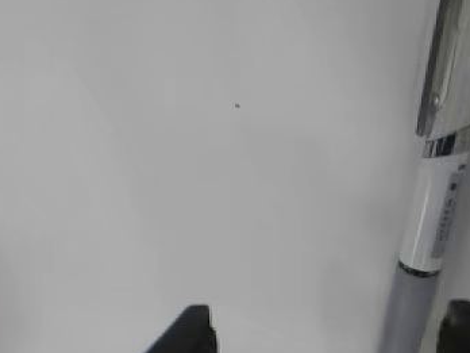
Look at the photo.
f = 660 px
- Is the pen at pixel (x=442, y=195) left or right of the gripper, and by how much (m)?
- 0.032 m right
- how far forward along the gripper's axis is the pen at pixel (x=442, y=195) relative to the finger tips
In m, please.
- 0.054 m
